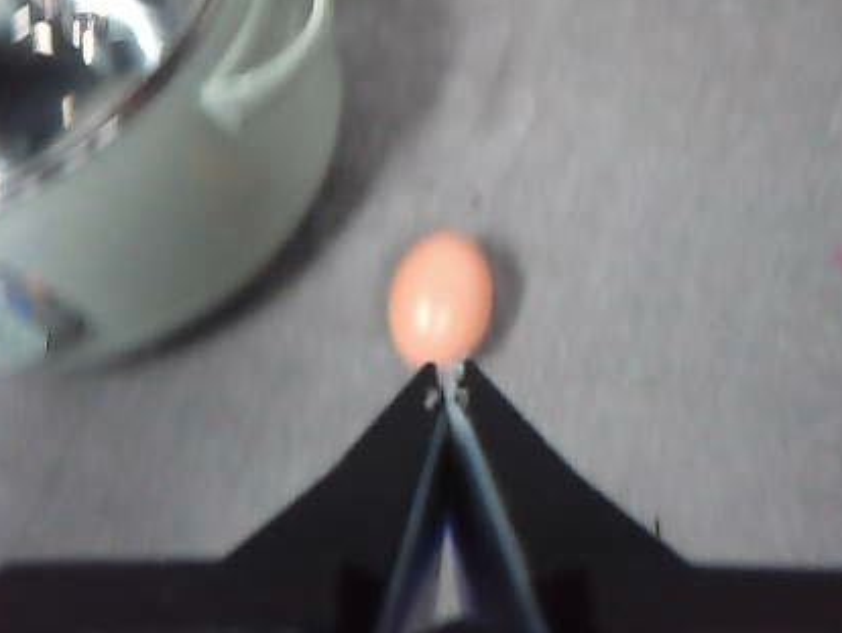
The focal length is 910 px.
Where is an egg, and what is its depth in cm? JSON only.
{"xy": [438, 296], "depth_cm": 36.6}
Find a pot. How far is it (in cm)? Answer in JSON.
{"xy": [49, 90], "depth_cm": 49.3}
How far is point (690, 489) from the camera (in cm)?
34.0
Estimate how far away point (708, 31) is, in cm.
44.4
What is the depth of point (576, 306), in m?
0.389
